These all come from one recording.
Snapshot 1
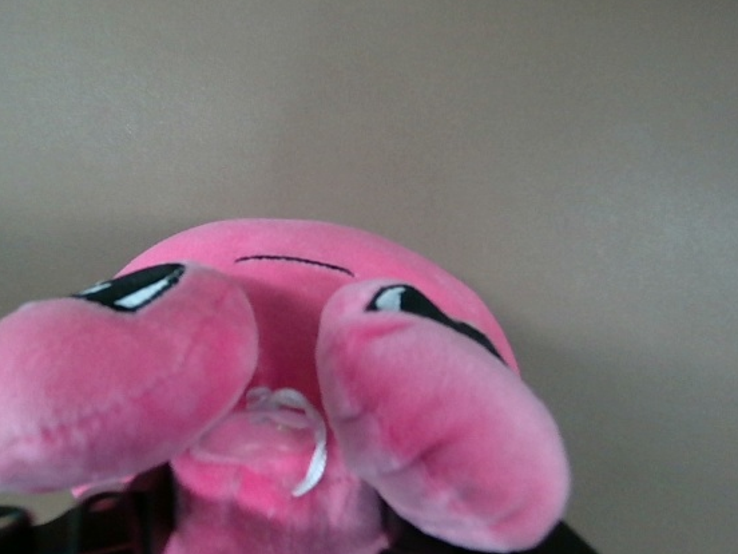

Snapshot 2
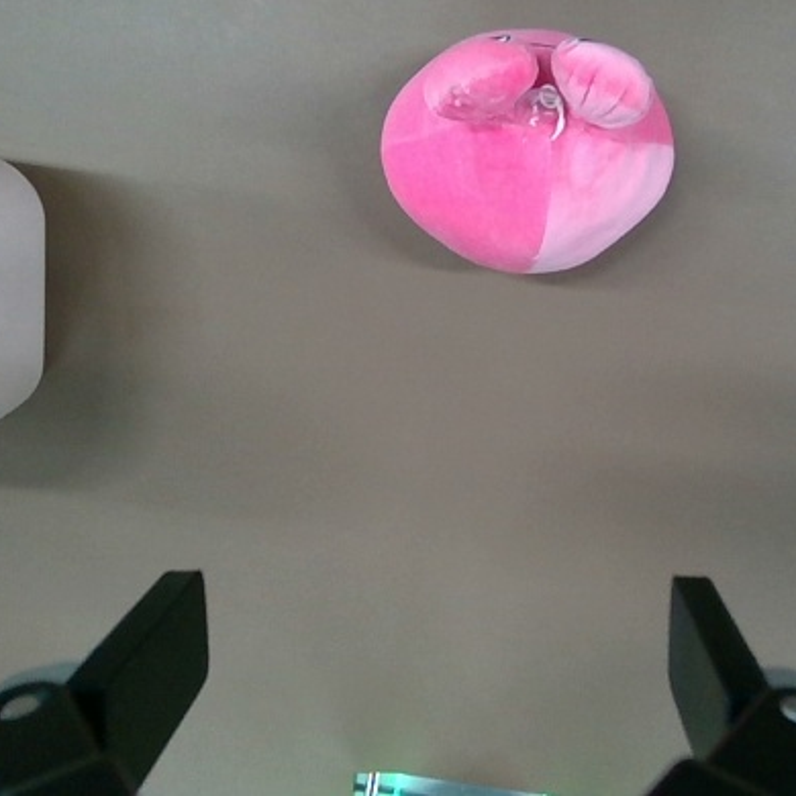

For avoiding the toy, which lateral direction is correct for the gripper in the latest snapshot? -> left
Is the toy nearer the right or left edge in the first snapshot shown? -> left
